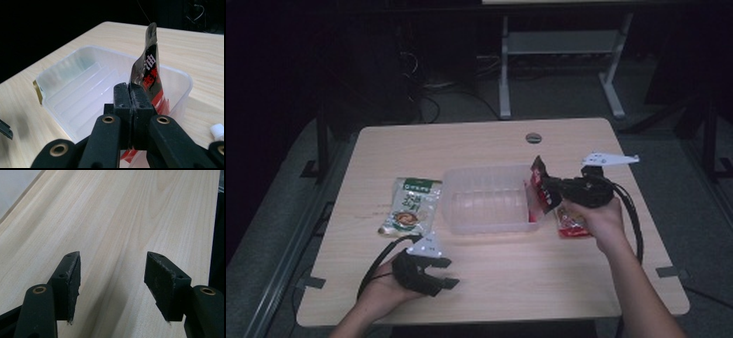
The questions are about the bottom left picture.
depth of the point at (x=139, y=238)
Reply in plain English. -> The point at (x=139, y=238) appears at a camera distance of 153 millimetres.
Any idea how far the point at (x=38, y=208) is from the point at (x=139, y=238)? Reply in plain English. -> The distance from the point at (x=38, y=208) to the point at (x=139, y=238) is 104 millimetres.
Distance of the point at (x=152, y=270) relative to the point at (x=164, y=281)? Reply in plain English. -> Taking depth into account, the point at (x=164, y=281) and the point at (x=152, y=270) are 14 millimetres apart.
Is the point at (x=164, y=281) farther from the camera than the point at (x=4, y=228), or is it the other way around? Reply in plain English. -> For the point at (x=164, y=281) versus the point at (x=4, y=228), the deeper object is the point at (x=4, y=228).
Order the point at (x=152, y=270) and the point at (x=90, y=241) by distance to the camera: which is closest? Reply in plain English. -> Between the point at (x=152, y=270) and the point at (x=90, y=241), the one closer to the camera is the point at (x=152, y=270).
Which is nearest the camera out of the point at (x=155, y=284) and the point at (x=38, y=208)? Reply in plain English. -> The nearer to the camera, of the point at (x=155, y=284) and the point at (x=38, y=208), is the point at (x=155, y=284).
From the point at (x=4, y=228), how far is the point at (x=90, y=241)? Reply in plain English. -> The estimated distance from the point at (x=90, y=241) to the point at (x=4, y=228) is 79 millimetres.
